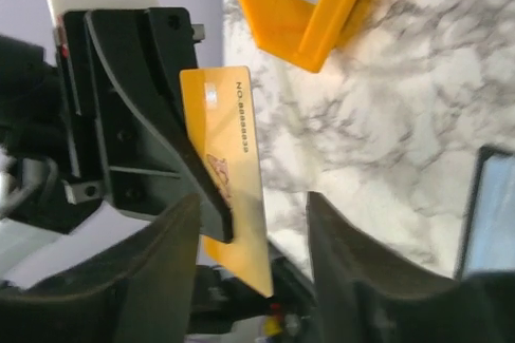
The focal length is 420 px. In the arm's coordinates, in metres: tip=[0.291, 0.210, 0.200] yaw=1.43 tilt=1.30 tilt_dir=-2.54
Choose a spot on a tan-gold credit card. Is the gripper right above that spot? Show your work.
Tan-gold credit card: pixel (217, 94)
Spot straight below the gripper: (257, 199)
Error right in the image ≈ -0.017 m
Error up in the image ≈ 0.038 m
Image right, in the arm's axes = (cos(yaw), sin(yaw)) = (cos(1.43), sin(1.43)) = (0.140, 0.990)
Image up, in the arm's axes = (-sin(yaw), cos(yaw)) = (-0.990, 0.140)
Move = error right × image right + error up × image up = -0.017 × (0.140, 0.990) + 0.038 × (-0.990, 0.140) = (-0.040, -0.012) m
Target = tip + move = (0.291, 0.210) + (-0.040, -0.012) = (0.251, 0.198) m
Length of the move = √((-0.040)² + (-0.012)²) = 0.042 m
Lined up (within 0.02 m)? 0.042 ≥ 0.02, so no
